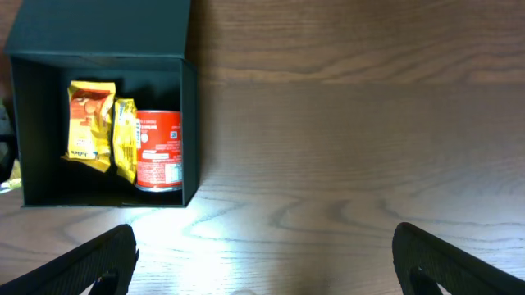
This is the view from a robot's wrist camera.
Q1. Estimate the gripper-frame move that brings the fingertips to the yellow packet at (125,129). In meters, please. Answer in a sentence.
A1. The hand-frame displacement from the fingertips to the yellow packet at (125,129) is 0.180 m left, 0.054 m down and 0.254 m forward.

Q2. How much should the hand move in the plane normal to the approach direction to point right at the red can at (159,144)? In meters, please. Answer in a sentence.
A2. The alignment correction needed for the red can at (159,144) in gripper coordinates is 0.127 m left and 0.065 m down.

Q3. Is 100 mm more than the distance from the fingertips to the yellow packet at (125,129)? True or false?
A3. false

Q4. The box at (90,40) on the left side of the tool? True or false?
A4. true

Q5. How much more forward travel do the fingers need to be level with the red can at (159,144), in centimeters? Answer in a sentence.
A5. Along the tool axis, the red can at (159,144) sits beyond the tool tip by 23.1 cm.

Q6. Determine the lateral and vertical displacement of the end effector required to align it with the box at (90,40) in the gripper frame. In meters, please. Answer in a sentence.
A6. The in-plane displacement from the gripper axis to the box at (90,40) amounts to 0.193 m left and 0.056 m up.

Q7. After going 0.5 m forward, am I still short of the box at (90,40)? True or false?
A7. false

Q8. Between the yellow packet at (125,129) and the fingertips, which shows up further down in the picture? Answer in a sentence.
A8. The fingertips are further down in the picture.

